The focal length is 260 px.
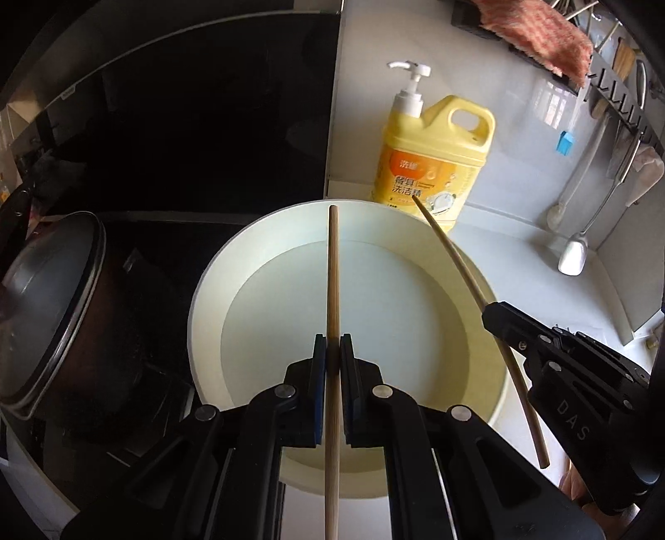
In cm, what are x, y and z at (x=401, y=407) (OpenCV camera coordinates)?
(2.0, 3.8, 6.6)

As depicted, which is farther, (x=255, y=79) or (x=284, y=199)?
(x=284, y=199)

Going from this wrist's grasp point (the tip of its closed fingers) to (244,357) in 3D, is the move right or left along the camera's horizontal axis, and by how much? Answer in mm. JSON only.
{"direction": "left", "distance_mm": 82}

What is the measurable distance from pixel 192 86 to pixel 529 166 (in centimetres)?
52.7

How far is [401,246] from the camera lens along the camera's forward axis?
0.311 m

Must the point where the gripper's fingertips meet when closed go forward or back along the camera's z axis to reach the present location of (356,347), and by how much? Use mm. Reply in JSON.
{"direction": "forward", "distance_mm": 110}

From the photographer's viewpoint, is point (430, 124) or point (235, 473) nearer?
point (235, 473)

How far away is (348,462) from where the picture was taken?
0.567ft

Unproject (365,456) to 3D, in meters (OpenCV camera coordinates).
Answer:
(0.028, 0.152, 0.177)

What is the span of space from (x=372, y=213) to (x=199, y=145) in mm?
246

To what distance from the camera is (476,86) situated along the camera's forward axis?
0.792 feet

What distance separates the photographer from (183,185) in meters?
0.321

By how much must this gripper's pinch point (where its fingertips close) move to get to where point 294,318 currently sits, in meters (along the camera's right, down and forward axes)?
(-0.039, 0.007, 0.122)

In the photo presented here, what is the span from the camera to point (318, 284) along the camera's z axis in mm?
280

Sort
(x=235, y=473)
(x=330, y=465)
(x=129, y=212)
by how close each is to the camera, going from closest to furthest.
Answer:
(x=235, y=473) < (x=330, y=465) < (x=129, y=212)

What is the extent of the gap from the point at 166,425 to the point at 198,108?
1.125ft

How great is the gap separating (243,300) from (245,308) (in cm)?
1.1

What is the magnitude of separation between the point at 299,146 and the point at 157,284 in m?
0.236

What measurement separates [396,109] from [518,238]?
1.252 ft

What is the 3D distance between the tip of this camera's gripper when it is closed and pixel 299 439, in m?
0.071

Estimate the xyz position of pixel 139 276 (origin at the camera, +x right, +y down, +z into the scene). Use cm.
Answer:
(-23.0, -0.1, 23.9)

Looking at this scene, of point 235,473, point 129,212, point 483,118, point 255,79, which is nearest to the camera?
point 235,473

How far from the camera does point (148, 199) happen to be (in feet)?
1.118

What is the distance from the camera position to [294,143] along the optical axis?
274 mm

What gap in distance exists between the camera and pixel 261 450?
0.049m

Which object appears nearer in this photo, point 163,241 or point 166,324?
point 166,324

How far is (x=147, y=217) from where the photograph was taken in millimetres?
361
